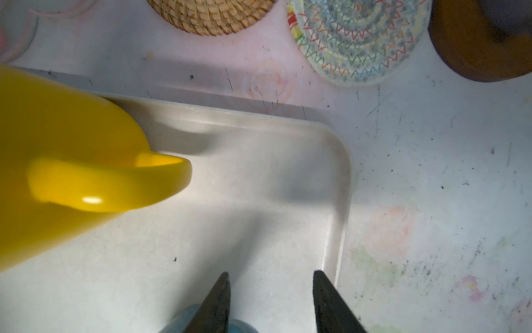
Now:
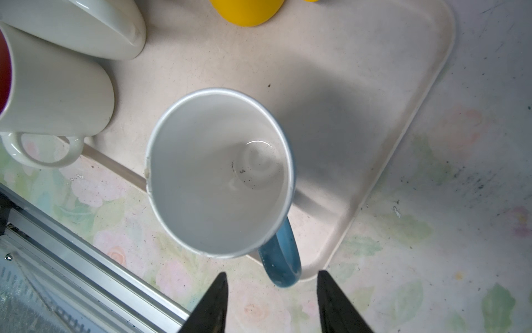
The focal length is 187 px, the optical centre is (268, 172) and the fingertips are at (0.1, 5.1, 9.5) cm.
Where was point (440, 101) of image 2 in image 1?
[362, 210]
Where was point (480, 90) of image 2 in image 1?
[394, 186]
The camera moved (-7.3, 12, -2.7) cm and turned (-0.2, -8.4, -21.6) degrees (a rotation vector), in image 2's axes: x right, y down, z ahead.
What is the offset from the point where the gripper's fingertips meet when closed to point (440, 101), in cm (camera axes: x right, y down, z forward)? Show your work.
Same point in image 1: (362, 210)
Lens distortion: small
Corrected for the turn = (362, 210) rotated by (0.2, 8.4, 21.6) degrees = (375, 252)
Parallax in y = 252 - 101 = 151 px
Pixels from centre = 252 - 172 = 80 px
Depth = (focal length * move down - pixels from centre * move ahead) / parallax = (187 * 12 - 80 * (-2.7)) / 151 = (2244 - (-216)) / 151 = 2460 / 151 = 16.3 cm
Right of the camera ~ 15.0 cm
Down from the camera ~ -5.8 cm
Offset = (right, down, depth) - fingertips = (15.0, -5.8, 16.3) - (0.1, 5.1, 9.5) = (14.9, -10.9, 6.8) cm
If I closed now, would that point be between the fingertips? no
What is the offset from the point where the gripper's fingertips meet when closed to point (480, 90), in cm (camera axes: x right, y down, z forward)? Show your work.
Same point in image 1: (394, 186)
Lens distortion: small
Corrected for the turn = (394, 186) rotated by (0.2, 8.4, 21.6) degrees = (421, 243)
Parallax in y = 243 - 90 = 153 px
Pixels from centre = 243 - 172 = 71 px
Depth = (focal length * move down - pixels from centre * move ahead) / parallax = (187 * 12 - 71 * (-2.7)) / 153 = (2244 - (-191.7)) / 153 = 2435.7 / 153 = 15.9 cm
Right of the camera ~ 18.0 cm
Down from the camera ~ -6.6 cm
Offset = (right, down, depth) - fingertips = (18.0, -6.6, 15.9) - (0.1, 5.1, 9.5) = (17.9, -11.7, 6.4) cm
If I closed now, would that point be between the fingertips? no
